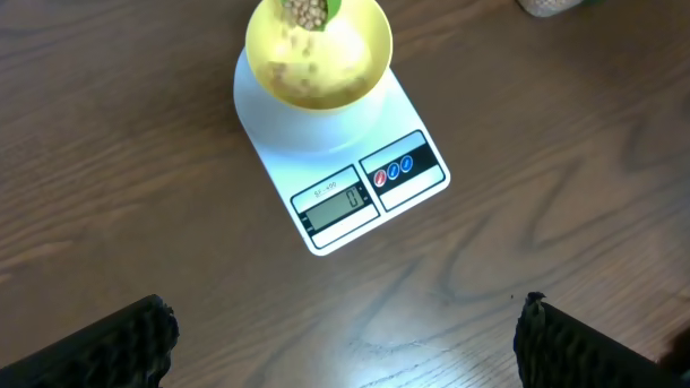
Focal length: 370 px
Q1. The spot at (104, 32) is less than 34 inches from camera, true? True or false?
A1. true

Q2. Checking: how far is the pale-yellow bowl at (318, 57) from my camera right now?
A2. approximately 13.2 inches

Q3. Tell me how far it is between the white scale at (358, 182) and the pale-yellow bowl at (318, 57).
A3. approximately 4.7 inches

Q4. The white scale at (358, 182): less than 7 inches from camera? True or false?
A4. false

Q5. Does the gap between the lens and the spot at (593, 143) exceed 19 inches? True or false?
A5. false

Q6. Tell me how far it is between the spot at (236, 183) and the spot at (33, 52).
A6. approximately 10.1 inches

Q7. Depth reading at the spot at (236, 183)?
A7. approximately 14.2 inches

